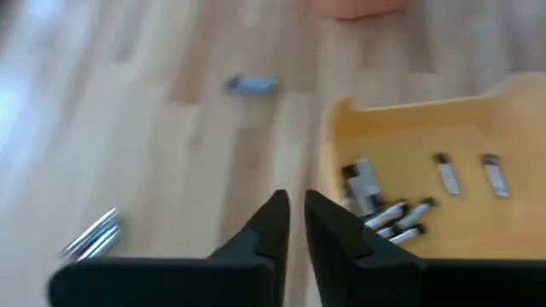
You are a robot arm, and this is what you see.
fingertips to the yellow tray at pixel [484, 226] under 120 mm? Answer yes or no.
No.
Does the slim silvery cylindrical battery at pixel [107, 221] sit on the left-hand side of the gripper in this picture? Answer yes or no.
Yes.
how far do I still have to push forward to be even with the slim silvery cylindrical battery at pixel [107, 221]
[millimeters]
126
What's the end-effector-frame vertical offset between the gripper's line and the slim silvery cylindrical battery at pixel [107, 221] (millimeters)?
91 down
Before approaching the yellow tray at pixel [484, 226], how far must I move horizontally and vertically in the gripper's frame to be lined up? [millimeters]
194 right / 100 down
